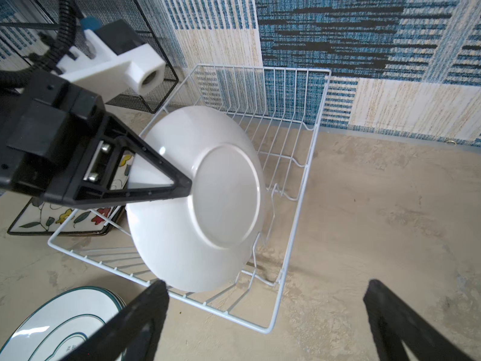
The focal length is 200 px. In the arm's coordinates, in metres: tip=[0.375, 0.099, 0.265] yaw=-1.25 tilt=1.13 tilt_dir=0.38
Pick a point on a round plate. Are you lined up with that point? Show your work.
Round plate: pixel (64, 321)
Spot straight below the gripper: (290, 333)
Offset right in the image ≈ -0.361 m
Offset up in the image ≈ 0.011 m
Image right, in the arm's axes = (cos(yaw), sin(yaw)) = (cos(-1.25), sin(-1.25)) = (0.315, -0.949)
Image up, in the arm's axes = (-sin(yaw), cos(yaw)) = (0.949, 0.315)
Move = offset right × image right + offset up × image up = -0.361 × (0.315, -0.949) + 0.011 × (0.949, 0.315) = (-0.103, 0.346) m
Goal = tip + move = (0.375, 0.099) + (-0.103, 0.346) = (0.272, 0.445) m
Length of the move = √((-0.103)² + 0.346²) = 0.361 m
Lined up (within 0.02 m)? 0.361 ≥ 0.02, so no
